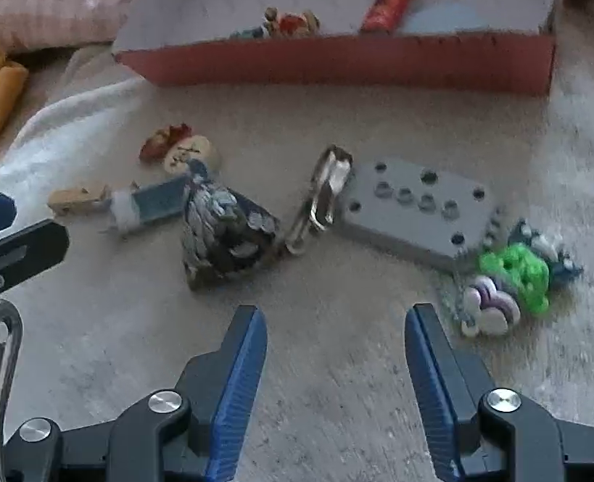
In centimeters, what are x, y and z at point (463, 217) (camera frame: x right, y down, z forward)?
(6.4, -0.9, 16.4)

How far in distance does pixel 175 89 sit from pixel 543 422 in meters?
0.306

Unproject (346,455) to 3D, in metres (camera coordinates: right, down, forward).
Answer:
(0.015, 0.073, 0.137)

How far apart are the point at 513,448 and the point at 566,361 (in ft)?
0.273

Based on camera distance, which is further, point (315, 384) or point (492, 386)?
point (315, 384)

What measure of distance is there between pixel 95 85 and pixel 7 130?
15.6 cm

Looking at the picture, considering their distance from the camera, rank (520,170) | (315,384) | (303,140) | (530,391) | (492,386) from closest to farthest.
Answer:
1. (492,386)
2. (530,391)
3. (315,384)
4. (520,170)
5. (303,140)

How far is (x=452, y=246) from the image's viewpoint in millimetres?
158

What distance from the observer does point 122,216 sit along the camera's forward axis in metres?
0.220

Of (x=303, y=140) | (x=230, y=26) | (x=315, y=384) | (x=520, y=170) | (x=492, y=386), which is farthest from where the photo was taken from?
(x=230, y=26)

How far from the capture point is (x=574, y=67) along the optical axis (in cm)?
19.5

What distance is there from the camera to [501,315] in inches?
5.17

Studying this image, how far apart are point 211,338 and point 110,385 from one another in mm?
55

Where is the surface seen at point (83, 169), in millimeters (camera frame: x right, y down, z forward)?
(-152, -48, 288)

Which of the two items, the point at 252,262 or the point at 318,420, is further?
the point at 252,262

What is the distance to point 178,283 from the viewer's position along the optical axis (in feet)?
0.660

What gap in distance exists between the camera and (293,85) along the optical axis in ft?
0.846

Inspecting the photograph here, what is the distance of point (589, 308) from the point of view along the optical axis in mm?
134

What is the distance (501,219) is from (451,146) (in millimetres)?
48

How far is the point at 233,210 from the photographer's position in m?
0.161

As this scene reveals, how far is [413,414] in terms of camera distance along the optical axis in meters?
0.137

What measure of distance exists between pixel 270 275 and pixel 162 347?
0.057 meters

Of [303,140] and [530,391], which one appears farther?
[303,140]
